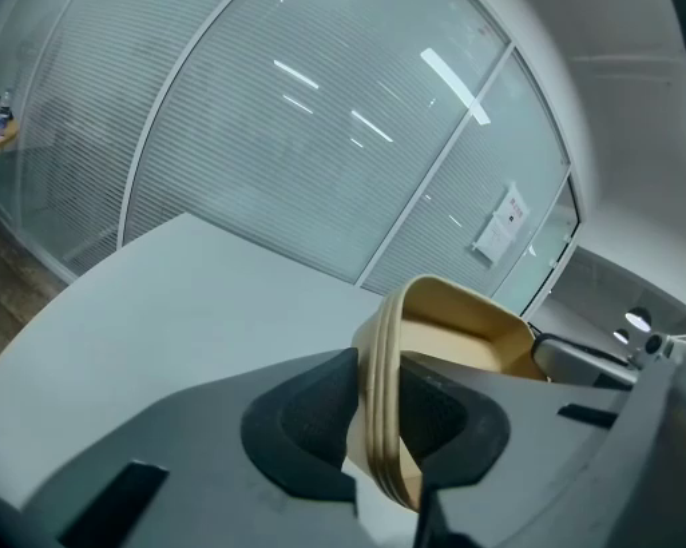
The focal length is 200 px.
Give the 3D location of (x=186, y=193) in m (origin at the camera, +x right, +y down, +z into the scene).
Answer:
(-0.597, -0.288, 0.633)

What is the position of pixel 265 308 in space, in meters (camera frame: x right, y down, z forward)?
(-0.207, 0.092, 0.528)

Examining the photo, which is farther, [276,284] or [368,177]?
[368,177]

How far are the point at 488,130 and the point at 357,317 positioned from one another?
3.654 ft

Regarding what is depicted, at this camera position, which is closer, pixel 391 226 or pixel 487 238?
pixel 391 226

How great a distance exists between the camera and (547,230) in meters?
1.176

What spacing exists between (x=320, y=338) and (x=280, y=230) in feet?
1.524

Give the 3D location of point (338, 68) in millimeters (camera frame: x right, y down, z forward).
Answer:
(-35, -733, 517)

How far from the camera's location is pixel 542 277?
58.41 inches

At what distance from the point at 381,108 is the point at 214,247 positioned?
2.578ft

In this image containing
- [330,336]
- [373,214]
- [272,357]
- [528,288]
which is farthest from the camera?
[528,288]

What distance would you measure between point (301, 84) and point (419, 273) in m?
1.015

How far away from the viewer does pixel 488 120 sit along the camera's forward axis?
2.257 ft

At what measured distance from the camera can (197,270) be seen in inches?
18.98

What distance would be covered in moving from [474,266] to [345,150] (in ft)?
3.395

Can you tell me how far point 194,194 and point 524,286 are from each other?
239.6 cm

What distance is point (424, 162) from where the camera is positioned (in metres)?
0.757

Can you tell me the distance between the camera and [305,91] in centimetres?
54.6

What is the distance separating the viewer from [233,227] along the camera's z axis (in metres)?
0.737

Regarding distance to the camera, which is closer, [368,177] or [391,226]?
[368,177]

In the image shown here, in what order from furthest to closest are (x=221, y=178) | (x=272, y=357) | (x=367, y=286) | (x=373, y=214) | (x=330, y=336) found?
(x=367, y=286)
(x=373, y=214)
(x=221, y=178)
(x=330, y=336)
(x=272, y=357)

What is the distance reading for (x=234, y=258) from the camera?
0.619 metres

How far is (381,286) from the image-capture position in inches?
40.68
